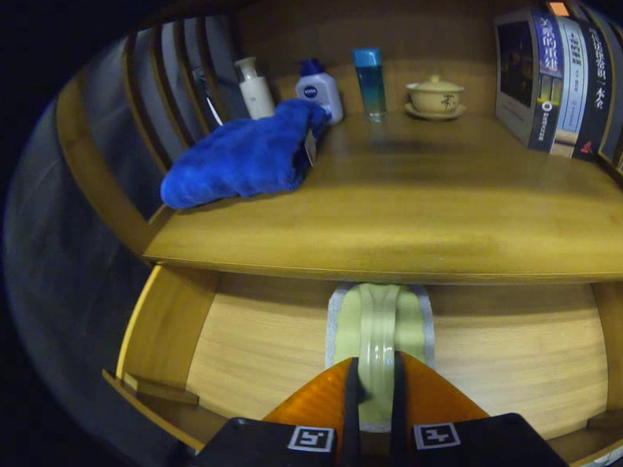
Operator: Can you see the countertop? Return a boolean.
Robot: true
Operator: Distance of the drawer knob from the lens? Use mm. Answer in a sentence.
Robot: I don't see any drawer knob in this image.
Operator: what's the gap in depth from the point at (353, 420) to the blue towel at (235, 161)
Use mm. Answer in a sentence.
Robot: The blue towel at (235, 161) is farther from the camera than the point at (353, 420) by 154 mm.
Operator: Distance of the point at (318, 145) from camera < 400 mm? Return a boolean.
Robot: true
Operator: Where in the image do you see the white pump bottle, and how far from the camera (in mm)?
Robot: (255, 90), 358 mm
Operator: Please tell me the depth of the point at (303, 380) as seen from the camera. Use mm. Answer in a sentence.
Robot: Looking through the camera, the point at (303, 380) is about 222 mm away.
